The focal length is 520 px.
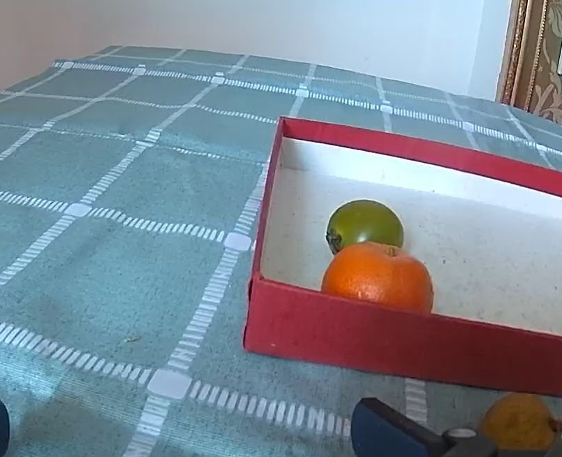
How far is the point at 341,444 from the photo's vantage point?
0.532ft

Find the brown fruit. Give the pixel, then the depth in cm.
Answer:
[518, 423], 15.3 cm

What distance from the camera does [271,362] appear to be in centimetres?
19.2

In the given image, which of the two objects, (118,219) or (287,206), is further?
(287,206)

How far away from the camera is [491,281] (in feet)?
0.86

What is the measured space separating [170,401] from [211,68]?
0.52 metres

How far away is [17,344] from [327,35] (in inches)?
32.17

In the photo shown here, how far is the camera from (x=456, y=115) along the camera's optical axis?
0.58 metres

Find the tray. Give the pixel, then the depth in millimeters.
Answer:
(440,346), 181 millimeters

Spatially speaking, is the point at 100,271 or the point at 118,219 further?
the point at 118,219

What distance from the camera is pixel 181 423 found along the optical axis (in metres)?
0.16

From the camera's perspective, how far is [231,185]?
0.32 m

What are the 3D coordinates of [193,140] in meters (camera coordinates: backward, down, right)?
(-0.377, -0.066, -0.063)

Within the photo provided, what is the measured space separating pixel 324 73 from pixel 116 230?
1.548 ft

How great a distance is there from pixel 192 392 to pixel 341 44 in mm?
821

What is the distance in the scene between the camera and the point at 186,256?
24.7cm

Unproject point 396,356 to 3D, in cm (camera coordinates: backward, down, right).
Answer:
(-18.6, 4.6, 4.4)

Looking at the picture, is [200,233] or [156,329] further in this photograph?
[200,233]

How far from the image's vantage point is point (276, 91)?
53.8 cm
